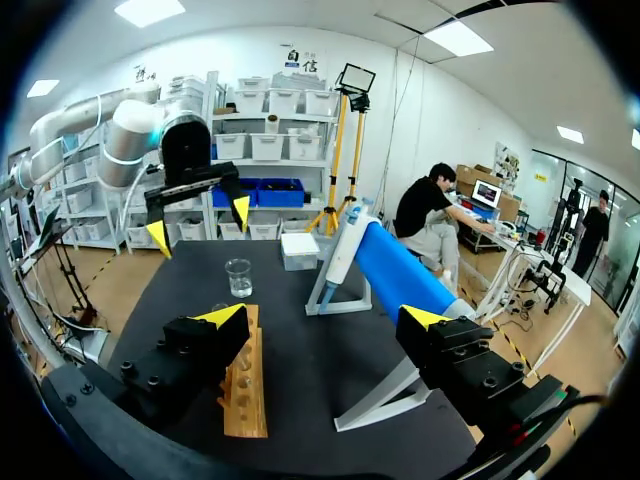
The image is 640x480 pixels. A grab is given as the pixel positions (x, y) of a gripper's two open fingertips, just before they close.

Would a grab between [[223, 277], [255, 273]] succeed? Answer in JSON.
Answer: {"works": true}

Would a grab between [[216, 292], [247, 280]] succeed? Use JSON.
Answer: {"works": false, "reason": "finger_hits_object"}

